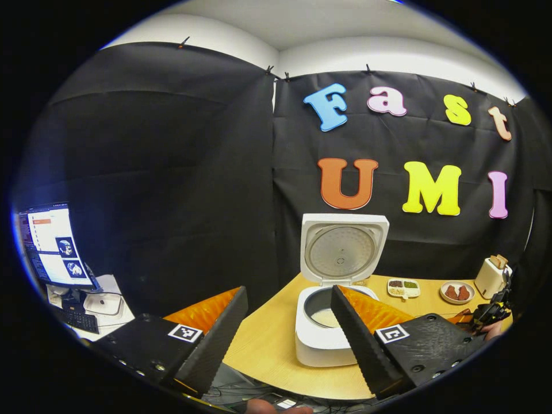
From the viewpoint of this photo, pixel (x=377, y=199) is 31.1 in away.
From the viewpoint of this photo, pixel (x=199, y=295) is 29.1 in away.
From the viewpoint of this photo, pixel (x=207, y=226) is 30.3 in away.
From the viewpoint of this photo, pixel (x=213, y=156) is 29.6 in away.
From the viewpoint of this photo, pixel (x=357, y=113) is 30.3 in away.
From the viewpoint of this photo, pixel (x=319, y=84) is 32.5 in away.
